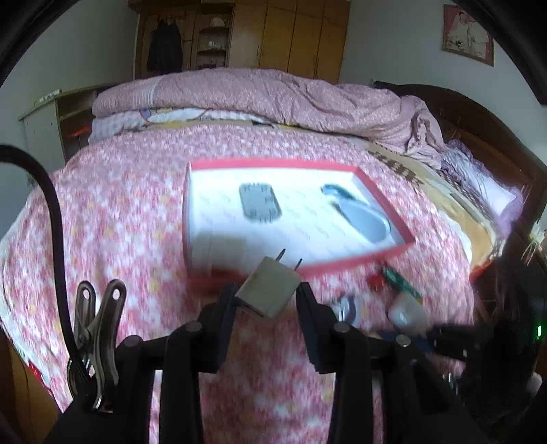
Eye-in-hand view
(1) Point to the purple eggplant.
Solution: purple eggplant not found
(2) Depth to pixel (111, 119), please.
Solution: 565 millimetres
